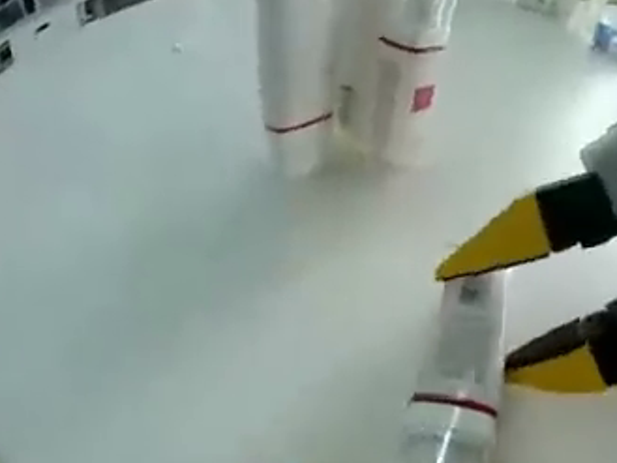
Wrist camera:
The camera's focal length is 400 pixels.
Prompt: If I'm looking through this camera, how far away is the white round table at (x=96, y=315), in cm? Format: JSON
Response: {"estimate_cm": 18}

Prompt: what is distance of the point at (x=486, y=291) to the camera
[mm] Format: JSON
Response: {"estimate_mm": 139}

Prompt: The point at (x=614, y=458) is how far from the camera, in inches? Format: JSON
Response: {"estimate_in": 4}

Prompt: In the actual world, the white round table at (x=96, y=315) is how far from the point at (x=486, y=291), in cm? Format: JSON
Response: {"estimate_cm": 18}

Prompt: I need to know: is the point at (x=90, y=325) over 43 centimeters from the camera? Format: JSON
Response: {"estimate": false}

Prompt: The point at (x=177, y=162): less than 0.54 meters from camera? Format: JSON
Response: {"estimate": true}

